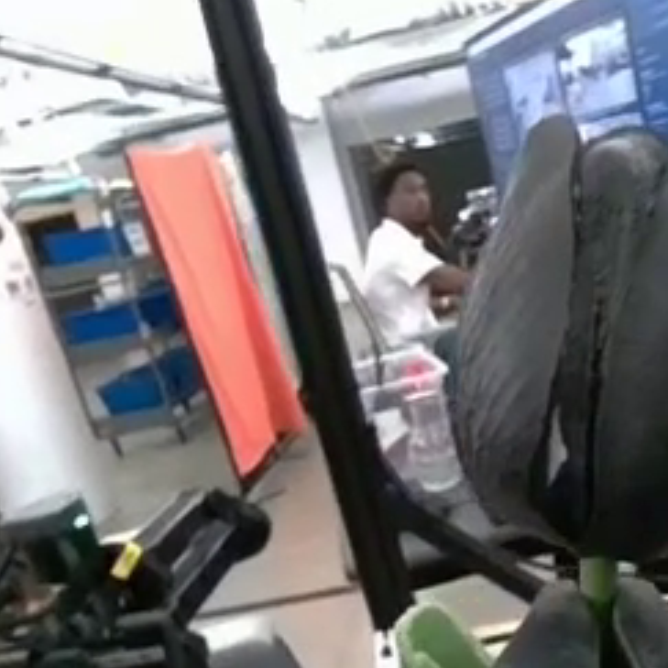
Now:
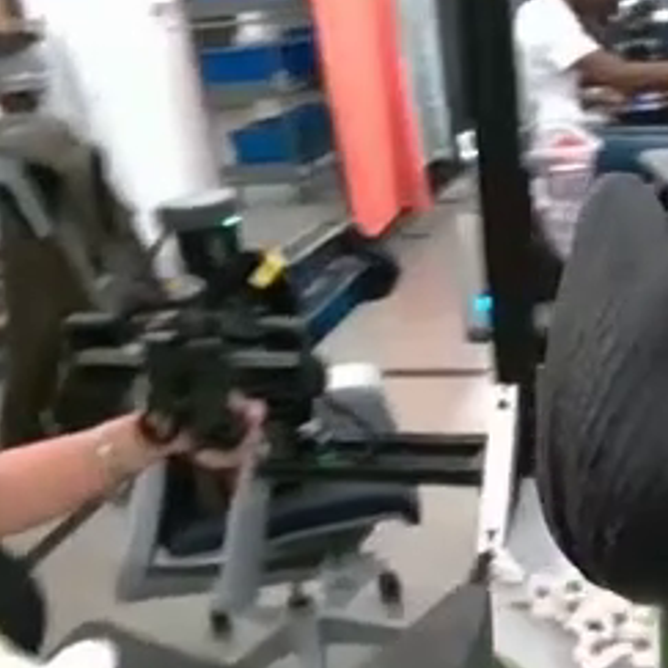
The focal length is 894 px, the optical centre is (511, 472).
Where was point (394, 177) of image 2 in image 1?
[267, 404]
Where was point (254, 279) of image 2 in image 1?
[115, 570]
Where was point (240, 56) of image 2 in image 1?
[102, 315]
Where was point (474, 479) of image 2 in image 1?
out of view
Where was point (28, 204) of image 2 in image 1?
out of view
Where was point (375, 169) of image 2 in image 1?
[247, 400]
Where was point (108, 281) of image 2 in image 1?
out of view
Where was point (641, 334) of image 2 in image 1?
moved
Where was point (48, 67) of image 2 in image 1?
out of view
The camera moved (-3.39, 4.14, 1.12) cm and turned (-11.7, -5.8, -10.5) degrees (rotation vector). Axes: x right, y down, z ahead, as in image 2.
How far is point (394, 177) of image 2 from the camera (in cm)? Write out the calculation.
Same point in image 1: (267, 404)
Lens distortion: small
Corrected for the turn = (267, 404) rotated by (11.7, 5.8, 10.5) degrees = (387, 183)
Shift in x = 387 − 394 = -7 px, too small to triangulate
Depth ≈ 475.1 cm
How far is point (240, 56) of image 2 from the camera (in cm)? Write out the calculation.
Same point in image 1: (102, 315)
Lens distortion: small
Corrected for the turn = (102, 315) rotated by (11.7, 5.8, 10.5) degrees = (236, 61)
Shift in y = 61 − 56 = 5 px, too small to triangulate
Depth ≈ 496.2 cm
